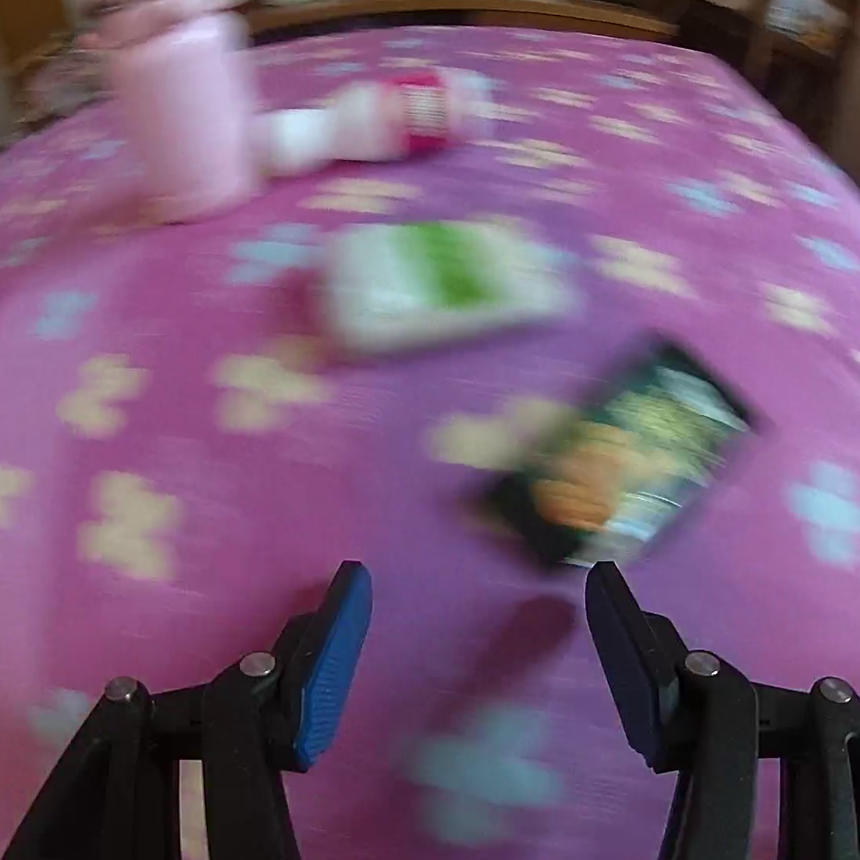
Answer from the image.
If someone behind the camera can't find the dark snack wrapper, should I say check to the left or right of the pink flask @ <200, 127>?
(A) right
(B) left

(A) right

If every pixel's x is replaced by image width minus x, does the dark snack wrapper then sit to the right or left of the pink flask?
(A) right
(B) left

(B) left

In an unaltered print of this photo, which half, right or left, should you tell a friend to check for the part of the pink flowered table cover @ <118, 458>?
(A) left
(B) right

(A) left

